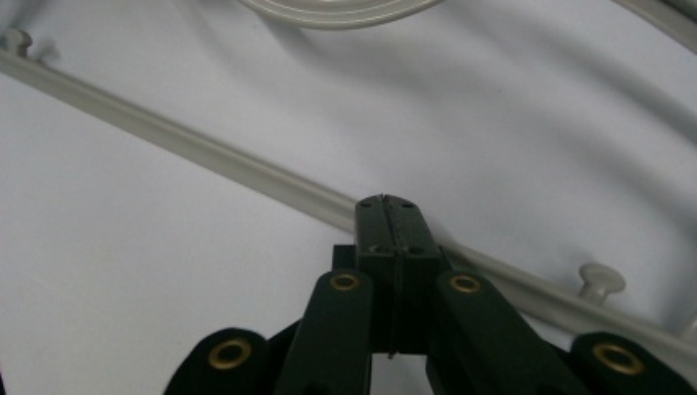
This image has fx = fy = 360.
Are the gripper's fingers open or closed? Closed
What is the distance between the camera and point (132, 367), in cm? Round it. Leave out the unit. 11
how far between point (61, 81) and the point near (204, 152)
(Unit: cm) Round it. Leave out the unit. 8
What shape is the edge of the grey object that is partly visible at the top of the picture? Its visible edge is curved, like part of a circle or oval.
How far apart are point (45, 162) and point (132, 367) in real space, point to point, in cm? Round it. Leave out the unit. 9
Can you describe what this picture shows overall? A black gripper with brass-colored rings at its joints reaches in from the bottom over a pale, whitish surface. A long grey rail runs diagonally across the view, with small knob-like pegs near it. Part of a rounded grey object shows at the top, and soft shadows fall across the surface.
